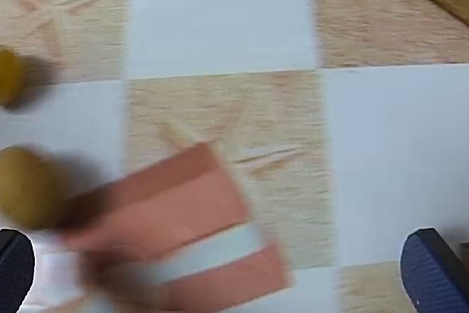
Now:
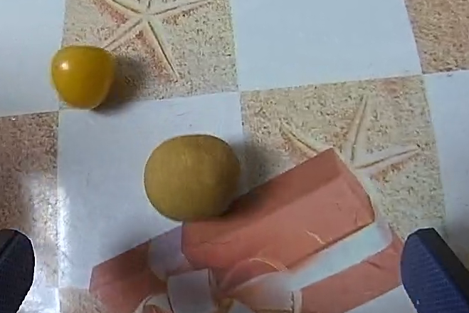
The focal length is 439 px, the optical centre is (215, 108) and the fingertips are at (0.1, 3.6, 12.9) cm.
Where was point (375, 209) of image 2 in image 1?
[250, 208]
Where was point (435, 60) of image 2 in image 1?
[336, 55]
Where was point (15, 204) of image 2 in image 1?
out of view
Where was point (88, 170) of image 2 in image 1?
out of view
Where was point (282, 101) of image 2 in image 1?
[165, 91]
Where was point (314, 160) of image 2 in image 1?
[187, 153]
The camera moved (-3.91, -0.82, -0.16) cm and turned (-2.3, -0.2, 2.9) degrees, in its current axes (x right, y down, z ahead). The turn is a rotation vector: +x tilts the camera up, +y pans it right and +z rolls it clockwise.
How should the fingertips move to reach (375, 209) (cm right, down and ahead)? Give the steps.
Match in image 1: (250, 208)
Lens distortion: too large to triangulate
Estimated depth ≈ 13.2 cm
Right of the camera ≈ 5.1 cm
Down from the camera ≈ 3.2 cm
Offset = (right, down, depth) − fingertips = (5.1, 3.2, 13.2) − (0.1, 3.6, 12.9) = (5.0, -0.4, 0.3) cm
Would closing now pinch that exact spot? no
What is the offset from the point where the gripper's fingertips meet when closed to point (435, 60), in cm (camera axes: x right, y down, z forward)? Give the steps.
Match in image 1: (336, 55)
Lens distortion: too large to triangulate
Estimated depth ≈ 14.4 cm
Right of the camera ≈ 8.0 cm
Down from the camera ≈ -1.8 cm
Offset = (right, down, depth) − fingertips = (8.0, -1.8, 14.4) − (0.1, 3.6, 12.9) = (7.9, -5.4, 1.5) cm
Would closing now pinch that exact spot? no
